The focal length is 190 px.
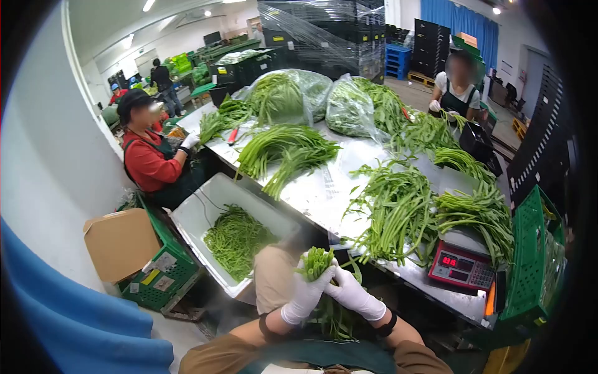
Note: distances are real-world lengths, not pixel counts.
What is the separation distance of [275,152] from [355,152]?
1.153 ft

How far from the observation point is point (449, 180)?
2.179 ft

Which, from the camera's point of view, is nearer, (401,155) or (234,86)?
(401,155)

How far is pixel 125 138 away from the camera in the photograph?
2.458ft

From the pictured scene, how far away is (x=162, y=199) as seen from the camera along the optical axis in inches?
42.31

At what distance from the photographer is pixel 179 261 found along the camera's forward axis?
2.531ft

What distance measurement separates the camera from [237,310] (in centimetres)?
95.0

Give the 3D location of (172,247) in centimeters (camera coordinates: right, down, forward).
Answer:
(-53.6, 28.9, 72.7)

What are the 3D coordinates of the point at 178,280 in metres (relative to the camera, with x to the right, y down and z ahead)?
(-0.585, 0.510, 0.803)

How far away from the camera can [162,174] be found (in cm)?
81.0

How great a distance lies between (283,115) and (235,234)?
78.2 centimetres

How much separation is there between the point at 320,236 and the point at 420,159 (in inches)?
23.61

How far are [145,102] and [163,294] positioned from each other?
1.02 m

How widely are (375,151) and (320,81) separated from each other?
51.2cm

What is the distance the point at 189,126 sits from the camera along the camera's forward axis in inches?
52.06

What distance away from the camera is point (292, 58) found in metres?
1.56

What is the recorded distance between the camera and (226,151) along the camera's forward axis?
0.97 metres

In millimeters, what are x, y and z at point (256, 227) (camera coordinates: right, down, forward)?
(-204, 275, 1193)

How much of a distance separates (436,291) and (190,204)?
123.9cm
